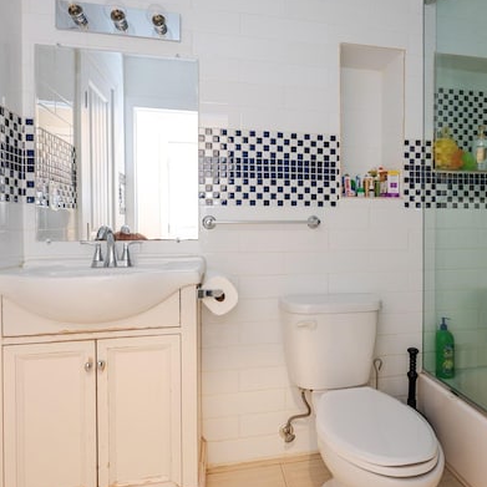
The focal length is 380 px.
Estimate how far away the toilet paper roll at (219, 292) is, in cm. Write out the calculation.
Endpoints: (219, 275), (219, 316)
Physical size ≈ 15.8 cm
Size in pixels = 316 - 275 = 41 px
Distance from the camera = focal length · physical size / size in pixels = 380 · 15.8 / 41 = 146.4 cm
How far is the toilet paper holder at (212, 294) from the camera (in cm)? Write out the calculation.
Endpoints: (197, 293), (225, 296)
Physical size ≈ 10.6 cm
Size in pixels = √((225 - 197)² + (296 - 293)²) = 28 px
Distance from the camera = focal length · physical size / size in pixels = 380 · 10.6 / 28 = 143.9 cm
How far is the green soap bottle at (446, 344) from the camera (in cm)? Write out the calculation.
Endpoints: (444, 317), (445, 380)
Physical size ≈ 29.4 cm
Size in pixels = √((445 - 444)² + (380 - 317)²) = 63 px
Distance from the camera = focal length · physical size / size in pixels = 380 · 29.4 / 63 = 177.3 cm
